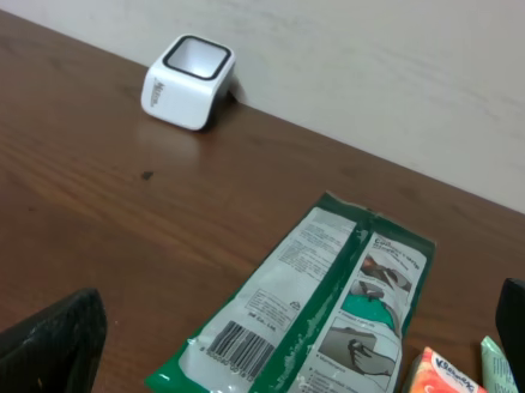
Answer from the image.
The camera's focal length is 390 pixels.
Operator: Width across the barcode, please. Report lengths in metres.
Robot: 0.026 m
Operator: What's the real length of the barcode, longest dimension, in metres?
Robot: 0.036 m
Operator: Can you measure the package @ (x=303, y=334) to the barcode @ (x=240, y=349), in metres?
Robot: 0.048 m
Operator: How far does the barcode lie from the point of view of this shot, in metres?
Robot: 0.253 m
